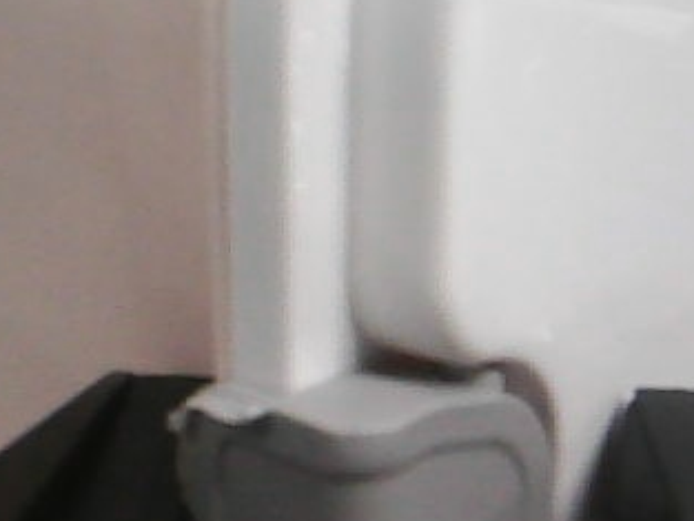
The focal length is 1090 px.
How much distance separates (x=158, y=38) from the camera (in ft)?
0.299

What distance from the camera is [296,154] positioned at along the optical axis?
0.086 metres

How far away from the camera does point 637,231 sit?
0.365 ft

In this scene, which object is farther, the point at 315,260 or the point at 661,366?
the point at 661,366

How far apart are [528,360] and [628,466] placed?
0.053ft

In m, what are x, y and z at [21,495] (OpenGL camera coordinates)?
(-0.025, -0.018, -0.085)

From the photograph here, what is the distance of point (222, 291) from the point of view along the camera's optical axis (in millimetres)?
92

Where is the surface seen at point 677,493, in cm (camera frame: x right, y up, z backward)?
(2.8, -2.0, -9.2)

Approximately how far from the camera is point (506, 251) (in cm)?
9.4

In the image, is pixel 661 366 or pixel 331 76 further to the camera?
pixel 661 366

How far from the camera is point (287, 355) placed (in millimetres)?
89

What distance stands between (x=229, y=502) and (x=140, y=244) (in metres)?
0.027

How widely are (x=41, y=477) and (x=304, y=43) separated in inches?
1.56

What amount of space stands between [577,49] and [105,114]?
43 millimetres

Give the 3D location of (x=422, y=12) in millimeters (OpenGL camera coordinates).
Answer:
(6, 19, -82)

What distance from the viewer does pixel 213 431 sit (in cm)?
8.9

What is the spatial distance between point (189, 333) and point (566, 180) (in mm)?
38

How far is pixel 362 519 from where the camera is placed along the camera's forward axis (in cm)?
8.4

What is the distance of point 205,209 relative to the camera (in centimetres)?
9.3

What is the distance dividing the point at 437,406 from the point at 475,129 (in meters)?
0.022
